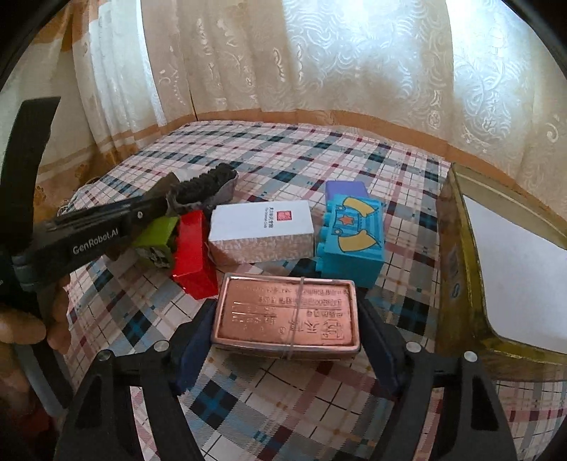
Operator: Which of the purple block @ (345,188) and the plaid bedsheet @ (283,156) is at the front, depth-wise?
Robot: The nearer one is the purple block.
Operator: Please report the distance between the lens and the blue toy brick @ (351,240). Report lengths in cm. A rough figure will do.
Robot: 13 cm or so.
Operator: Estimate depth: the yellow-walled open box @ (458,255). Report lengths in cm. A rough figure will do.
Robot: I'd say 12 cm.
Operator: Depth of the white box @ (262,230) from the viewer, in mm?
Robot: Depth: 153 mm.
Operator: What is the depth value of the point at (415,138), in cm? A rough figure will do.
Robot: About 29 cm.
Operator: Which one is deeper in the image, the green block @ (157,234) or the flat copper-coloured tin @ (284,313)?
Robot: The green block lies farther out.
